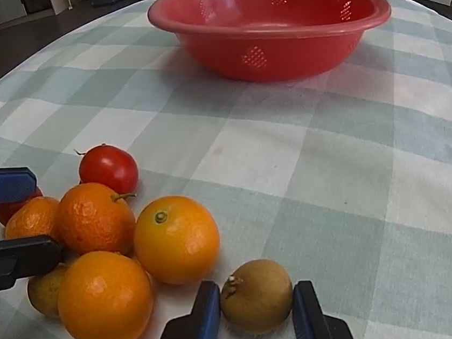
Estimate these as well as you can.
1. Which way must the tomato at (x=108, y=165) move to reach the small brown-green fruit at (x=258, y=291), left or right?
Right.
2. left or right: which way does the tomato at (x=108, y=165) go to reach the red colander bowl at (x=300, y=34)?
Right.
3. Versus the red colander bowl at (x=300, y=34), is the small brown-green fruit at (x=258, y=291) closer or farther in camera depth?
Closer.
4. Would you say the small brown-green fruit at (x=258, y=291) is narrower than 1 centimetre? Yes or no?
No.
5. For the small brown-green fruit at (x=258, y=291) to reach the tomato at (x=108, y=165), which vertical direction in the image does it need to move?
Up.
